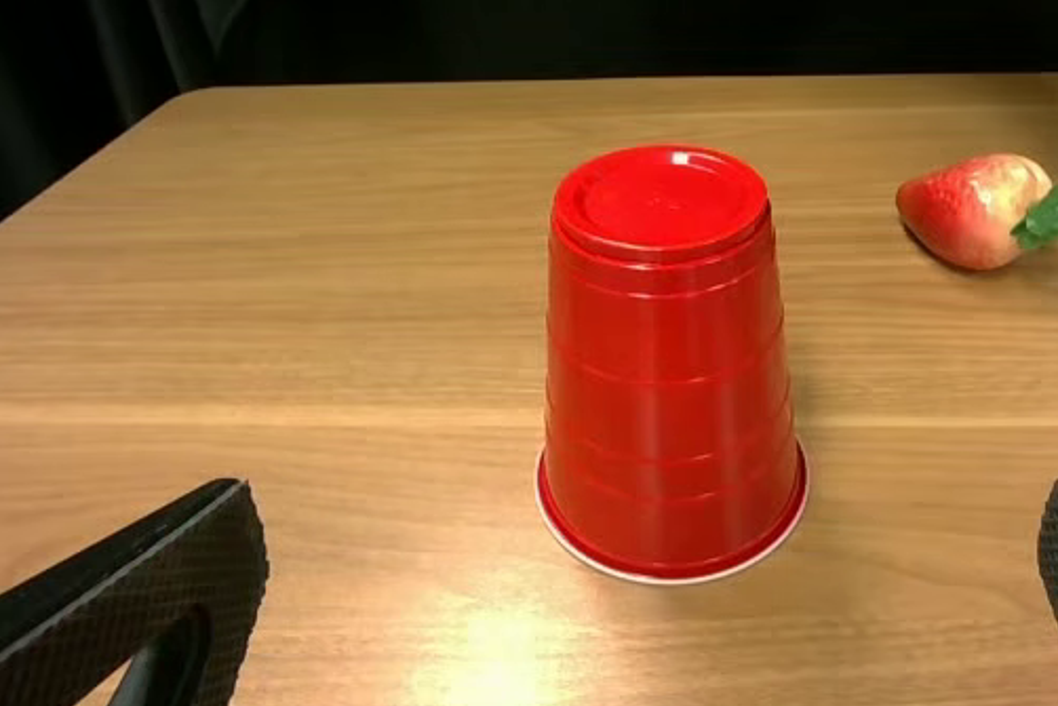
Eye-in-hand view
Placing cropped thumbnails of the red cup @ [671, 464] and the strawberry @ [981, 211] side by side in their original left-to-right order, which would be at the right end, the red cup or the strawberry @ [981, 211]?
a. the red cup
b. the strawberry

b

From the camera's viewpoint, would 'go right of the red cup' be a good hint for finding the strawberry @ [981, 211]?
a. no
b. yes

b

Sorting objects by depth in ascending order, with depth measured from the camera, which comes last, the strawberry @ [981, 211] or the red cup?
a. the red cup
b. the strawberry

b

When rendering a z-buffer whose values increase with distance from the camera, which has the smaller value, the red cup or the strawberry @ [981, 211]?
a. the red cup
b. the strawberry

a

